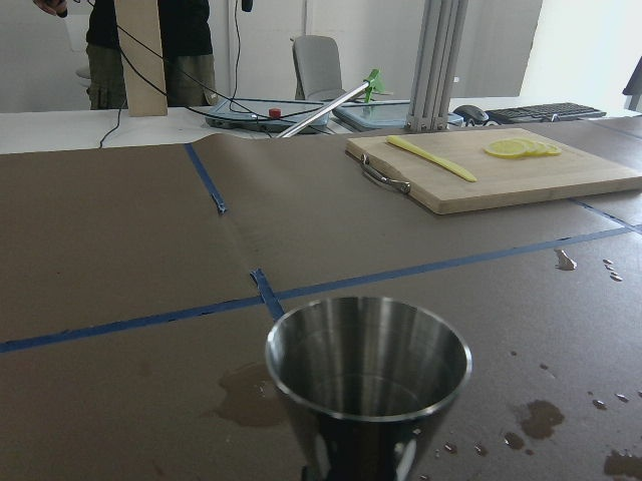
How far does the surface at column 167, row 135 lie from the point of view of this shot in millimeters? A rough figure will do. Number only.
1052
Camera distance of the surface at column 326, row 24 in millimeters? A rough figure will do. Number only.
2572
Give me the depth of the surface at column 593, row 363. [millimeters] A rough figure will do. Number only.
303
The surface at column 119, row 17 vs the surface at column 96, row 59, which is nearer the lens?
surface at column 119, row 17
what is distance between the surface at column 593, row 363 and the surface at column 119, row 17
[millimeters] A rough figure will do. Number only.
1162
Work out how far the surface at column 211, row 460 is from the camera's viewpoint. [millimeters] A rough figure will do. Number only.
226
